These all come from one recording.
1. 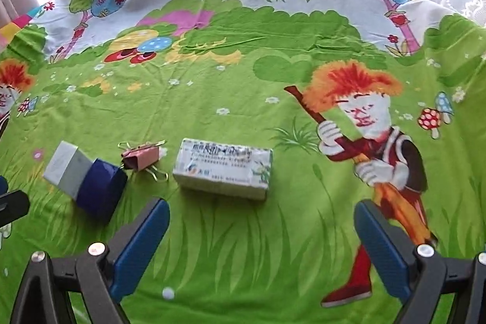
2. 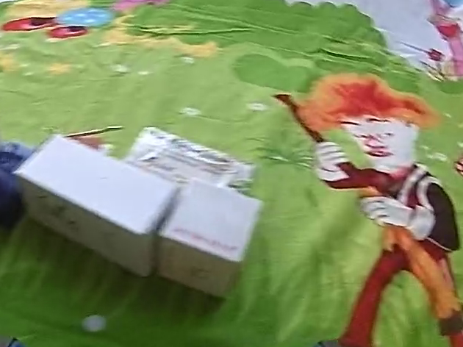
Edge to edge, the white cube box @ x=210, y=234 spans 1.6 in.
